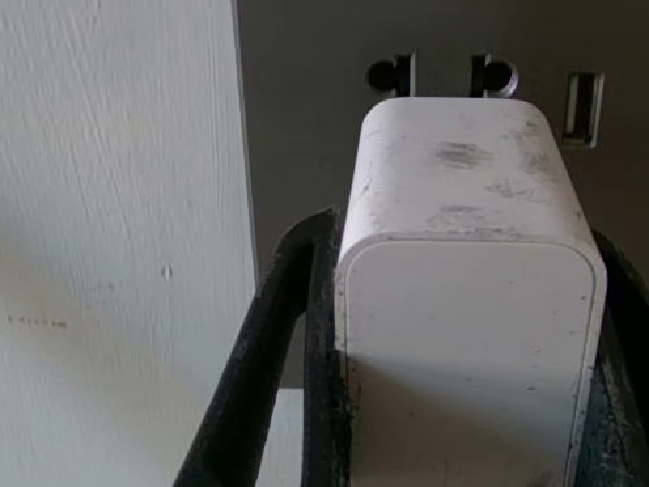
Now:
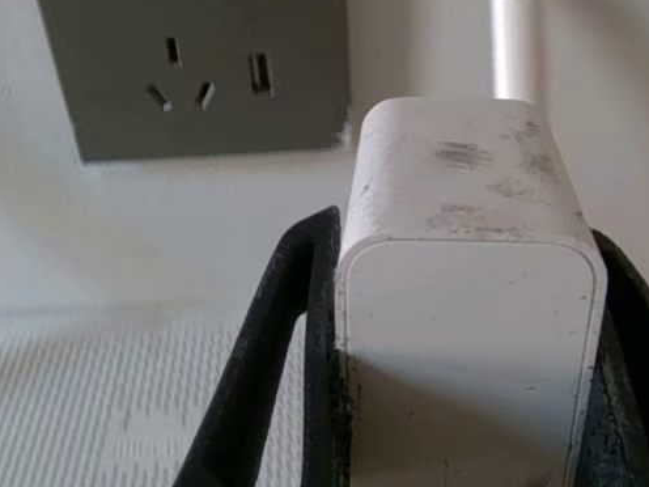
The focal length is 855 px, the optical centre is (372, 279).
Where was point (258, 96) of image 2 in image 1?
hidden
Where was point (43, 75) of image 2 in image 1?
[225, 254]
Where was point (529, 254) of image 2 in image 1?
moved
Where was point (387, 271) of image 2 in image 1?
moved
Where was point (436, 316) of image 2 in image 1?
moved
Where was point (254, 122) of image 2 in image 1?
hidden
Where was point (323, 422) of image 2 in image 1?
on the gripper
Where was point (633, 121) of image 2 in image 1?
out of view
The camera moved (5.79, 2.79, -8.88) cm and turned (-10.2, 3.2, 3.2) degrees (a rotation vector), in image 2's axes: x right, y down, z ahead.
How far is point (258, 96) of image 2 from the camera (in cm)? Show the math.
Match in image 1: hidden, so can't triangulate
Depth by eye ≈ 25.1 cm
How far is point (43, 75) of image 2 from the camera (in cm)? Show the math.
Match in image 1: (225, 254)
Lens distortion: small
Without the rotation = (225, 254) rotated by (10.2, -3.2, -3.2) degrees = (166, 108)
Parallax in x = 166 - 43 = 123 px
Pixels from centre = 166 - 372 = -206 px
Depth = (focal length · move right - pixels from centre · move ahead) / parallax = (855 · 5.79 - (-206) · (-8.88)) / 123 = (4950.45 - 1829.28) / 123 = 3121.17 / 123 = 25.4 cm
